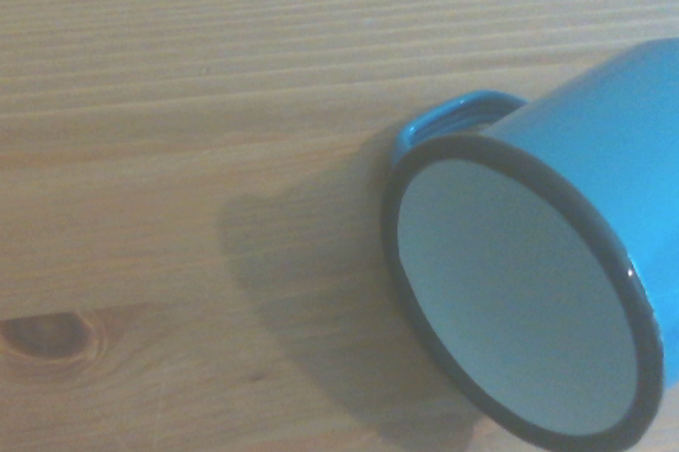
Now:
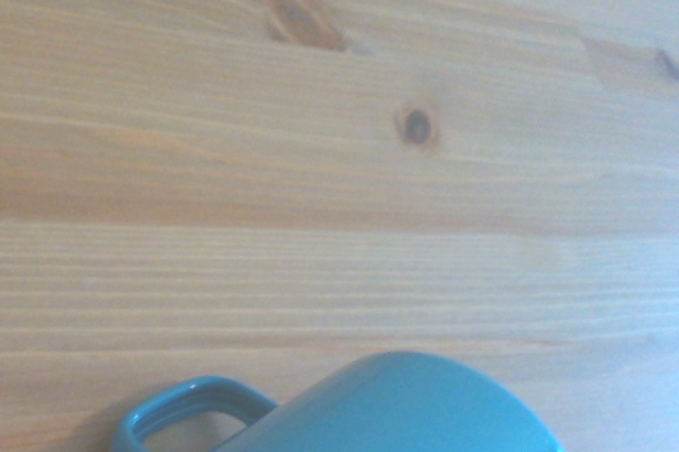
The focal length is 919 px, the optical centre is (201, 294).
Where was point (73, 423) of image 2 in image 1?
[359, 141]
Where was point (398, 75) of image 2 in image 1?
out of view
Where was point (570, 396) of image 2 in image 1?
out of view
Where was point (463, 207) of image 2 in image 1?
out of view
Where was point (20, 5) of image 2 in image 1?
out of view
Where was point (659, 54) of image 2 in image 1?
out of view
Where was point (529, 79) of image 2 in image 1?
out of view
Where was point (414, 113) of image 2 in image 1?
out of view
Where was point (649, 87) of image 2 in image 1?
out of view
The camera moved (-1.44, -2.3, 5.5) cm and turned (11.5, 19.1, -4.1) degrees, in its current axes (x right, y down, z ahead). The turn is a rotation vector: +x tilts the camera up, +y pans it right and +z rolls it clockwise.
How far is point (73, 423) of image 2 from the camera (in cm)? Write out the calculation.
Same point in image 1: (359, 141)
Lens distortion: small
Corrected for the turn = (359, 141) rotated by (-11.5, -19.1, 4.1) degrees = (53, 329)
Shift in y = 329 − 423 = -94 px
Pixels from centre = 329 − 294 = 35 px
Depth = (focal length × move down − pixels from centre × move ahead) / shift = (919 × (-2.3) − 35 × 5.5) / (-94) = (-2113.7 − 192.5) / (-94) = -2306.2 / (-94) = 24.5 cm
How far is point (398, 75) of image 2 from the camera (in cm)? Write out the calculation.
Same point in image 1: out of view, so can't triangulate
Estimated depth ≈ 37.0 cm
